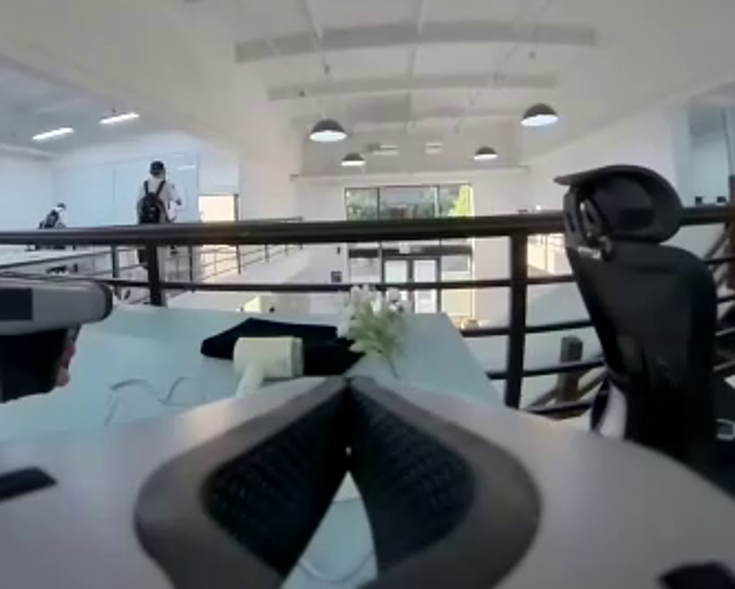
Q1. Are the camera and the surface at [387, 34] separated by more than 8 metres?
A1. nope

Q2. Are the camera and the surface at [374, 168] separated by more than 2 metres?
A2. yep

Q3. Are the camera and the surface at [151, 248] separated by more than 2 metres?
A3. nope

